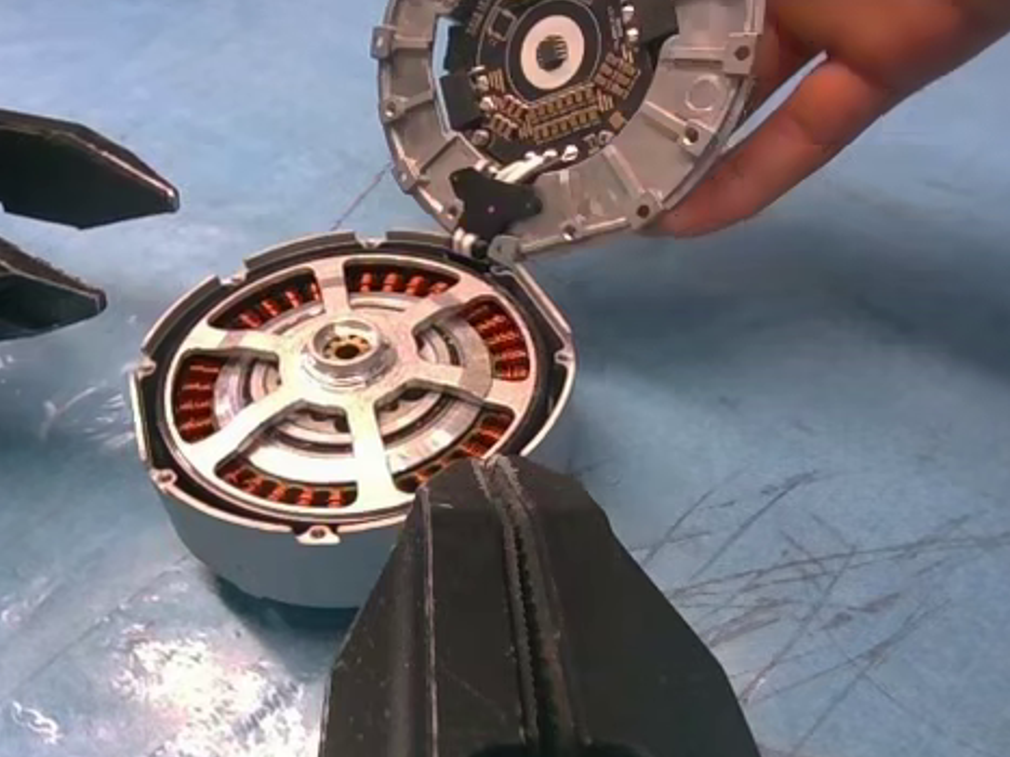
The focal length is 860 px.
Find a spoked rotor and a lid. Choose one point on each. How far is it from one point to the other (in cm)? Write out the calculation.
Spoked rotor: at (351, 386), depth ≈ 17.6 cm
Lid: at (572, 44), depth ≈ 18.3 cm
Difference in the image plane ≈ 8.8 cm
Depth difference = 18.3 - 17.6 = 0.7 cm
Distance = sqrt(difference in the image plane^2 + depth difference^2) = sqrt(8.8^2 + 0.7^2) = 8.8 cm
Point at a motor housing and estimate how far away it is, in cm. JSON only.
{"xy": [273, 561], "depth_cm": 15.9}
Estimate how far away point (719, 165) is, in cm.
19.0
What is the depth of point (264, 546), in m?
0.156
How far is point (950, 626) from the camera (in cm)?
16.5
